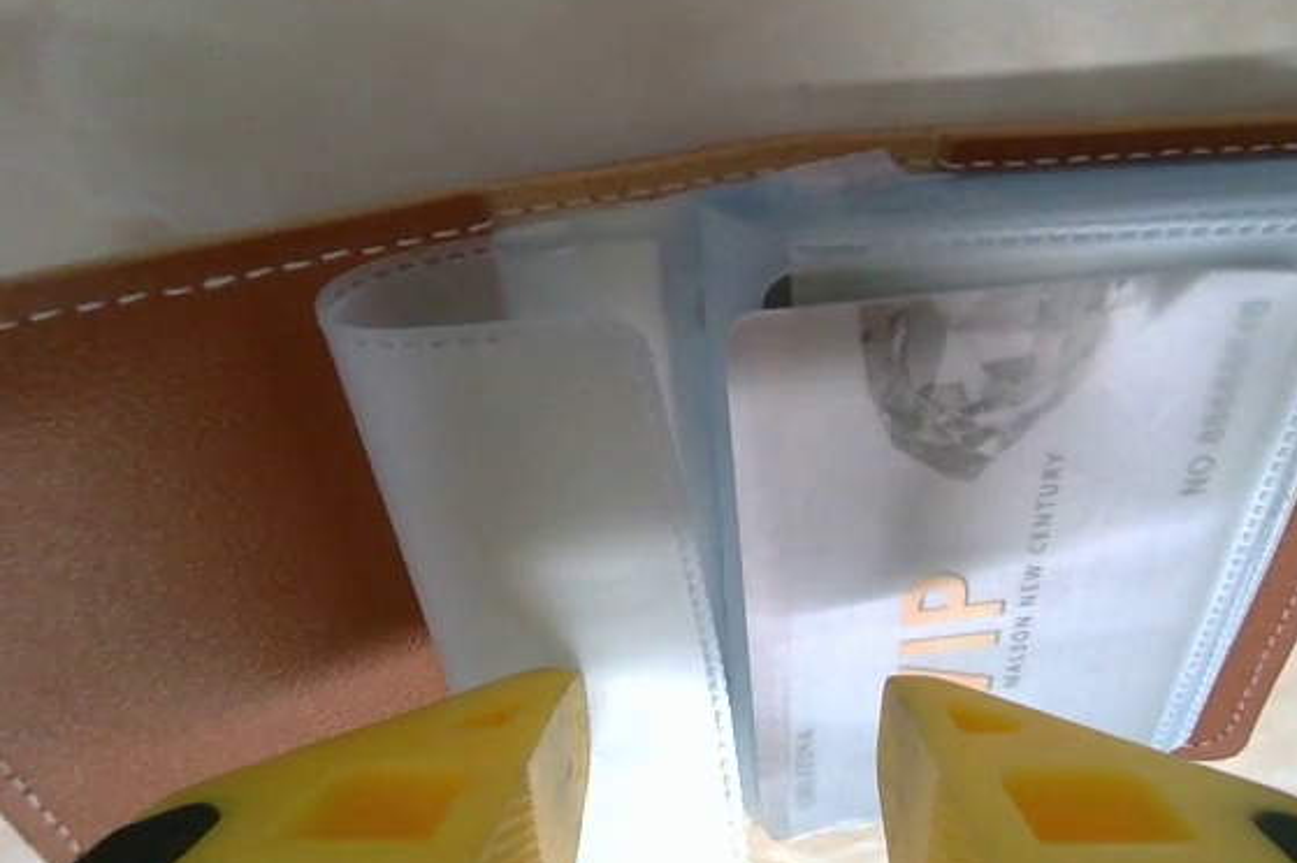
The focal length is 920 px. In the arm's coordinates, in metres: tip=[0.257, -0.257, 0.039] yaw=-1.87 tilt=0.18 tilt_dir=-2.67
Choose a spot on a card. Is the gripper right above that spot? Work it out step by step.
Card: at (1045, 516)
Going straight down, the gripper lands at: (724, 645)
Gap right in the image ≈ 0.034 m
Gap up in the image ≈ 0.014 m
Image right, in the arm's axes = (cos(yaw), sin(yaw)) = (cos(-1.87), sin(-1.87)) = (-0.295, -0.956)
Image up, in the arm's axes = (-sin(yaw), cos(yaw)) = (0.956, -0.295)
Move = gap right · image right + gap up · image up = 0.034 · (-0.295, -0.956) + 0.014 · (0.956, -0.295) = (0.003, -0.037) m
Goal = tip + move = (0.257, -0.257) + (0.003, -0.037) = (0.260, -0.294) m
Length of the move = √(0.003² + (-0.037)²) = 0.037 m
Lined up (within 0.02 m)? 0.037 ≥ 0.02, so no
